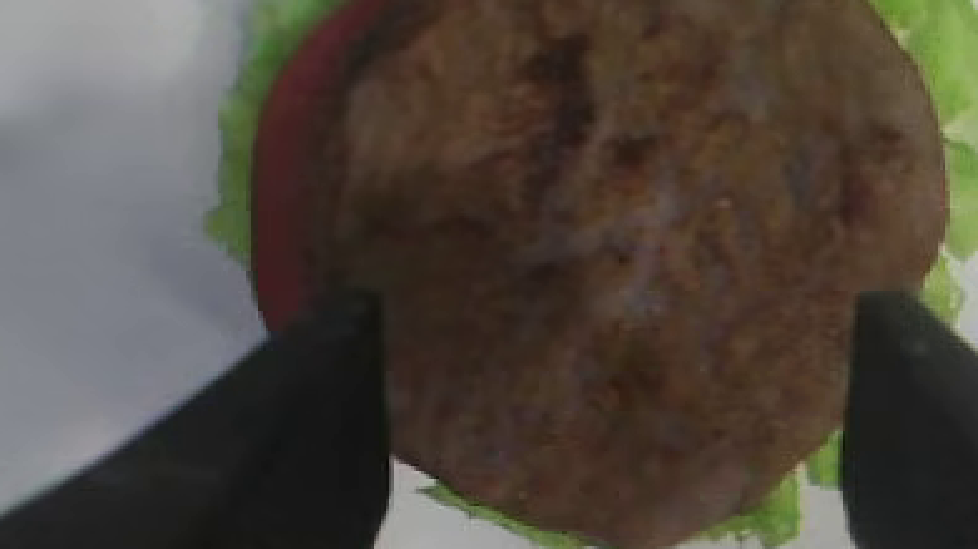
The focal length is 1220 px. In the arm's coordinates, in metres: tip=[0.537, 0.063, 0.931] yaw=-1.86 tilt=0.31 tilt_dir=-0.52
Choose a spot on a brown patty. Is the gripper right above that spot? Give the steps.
Brown patty: pixel (633, 144)
Going straight down, the gripper lands at: (595, 289)
Error right in the picture ≈ 0.005 m
Error up in the picture ≈ 0.020 m
Picture right, in the arm's axes = (cos(yaw), sin(yaw)) = (cos(-1.86), sin(-1.86)) = (-0.285, -0.958)
Picture up, in the arm's axes = (-sin(yaw), cos(yaw)) = (0.958, -0.285)
Move = error right × picture right + error up × picture up = 0.005 × (-0.285, -0.958) + 0.020 × (0.958, -0.285) = (0.018, -0.010) m
New position = tip + move = (0.537, 0.063) + (0.018, -0.010) = (0.555, 0.053) m
Length of the move = √(0.018² + (-0.010)²) = 0.021 m
Lined up (within 0.02 m)? 0.021 ≥ 0.02, so no
